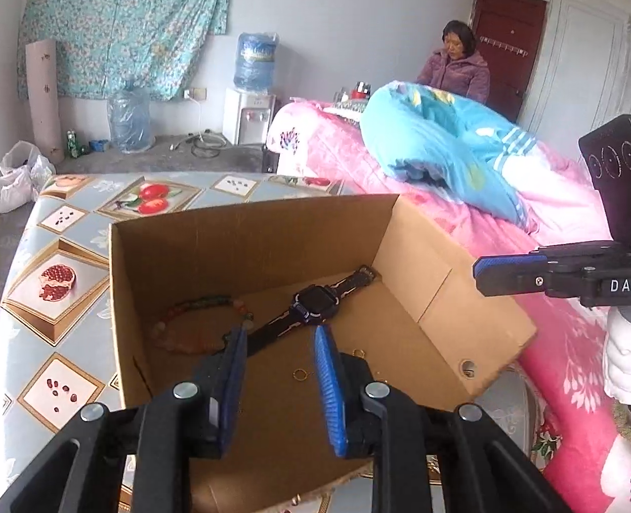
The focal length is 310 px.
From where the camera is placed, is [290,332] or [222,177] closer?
[290,332]

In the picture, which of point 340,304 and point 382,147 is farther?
point 382,147

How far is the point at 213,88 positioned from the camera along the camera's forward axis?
177.0 centimetres

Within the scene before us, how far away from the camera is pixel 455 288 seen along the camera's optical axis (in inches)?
11.67

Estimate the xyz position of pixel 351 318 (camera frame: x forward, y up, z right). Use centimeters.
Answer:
(33.6, -6.8, 4.0)

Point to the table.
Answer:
[42, 289]

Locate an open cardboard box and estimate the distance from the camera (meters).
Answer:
(260, 239), 0.296 meters

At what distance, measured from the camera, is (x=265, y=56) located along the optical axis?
159.0cm

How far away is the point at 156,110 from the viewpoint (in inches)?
66.11

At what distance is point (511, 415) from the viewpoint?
0.869 feet

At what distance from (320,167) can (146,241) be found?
547 millimetres

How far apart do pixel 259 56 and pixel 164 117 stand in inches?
29.34

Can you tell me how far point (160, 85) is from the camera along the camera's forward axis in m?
1.562

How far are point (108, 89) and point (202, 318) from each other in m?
1.947

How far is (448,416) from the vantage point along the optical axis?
2.90 inches

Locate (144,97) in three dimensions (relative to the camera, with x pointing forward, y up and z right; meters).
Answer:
(1.497, 0.975, -1.011)

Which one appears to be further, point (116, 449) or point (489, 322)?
point (489, 322)

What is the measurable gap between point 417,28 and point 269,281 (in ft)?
8.770

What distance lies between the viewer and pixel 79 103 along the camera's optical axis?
1352 millimetres

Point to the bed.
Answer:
(574, 350)
